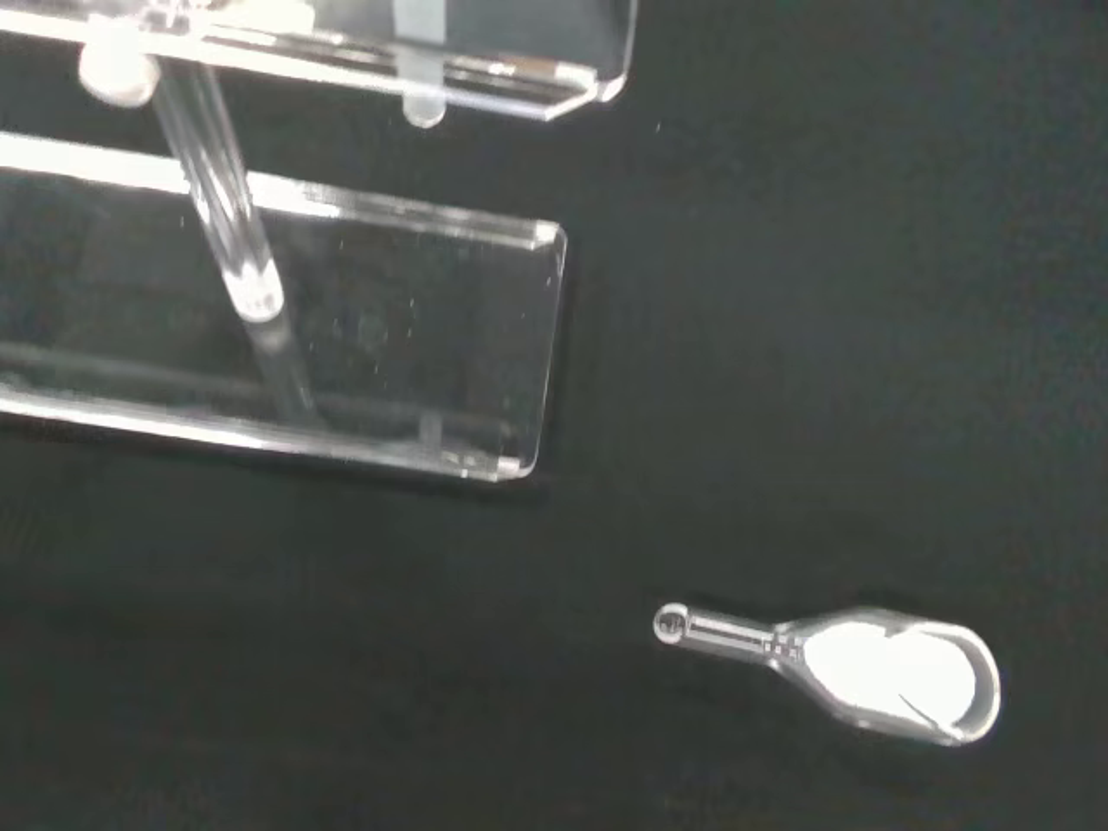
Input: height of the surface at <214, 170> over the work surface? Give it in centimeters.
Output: 8.7
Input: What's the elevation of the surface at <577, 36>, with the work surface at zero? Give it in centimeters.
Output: 18.7
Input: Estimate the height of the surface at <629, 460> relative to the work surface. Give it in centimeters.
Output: 0.0
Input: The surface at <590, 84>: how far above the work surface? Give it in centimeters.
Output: 18.7
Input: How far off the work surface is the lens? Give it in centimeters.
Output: 33.4
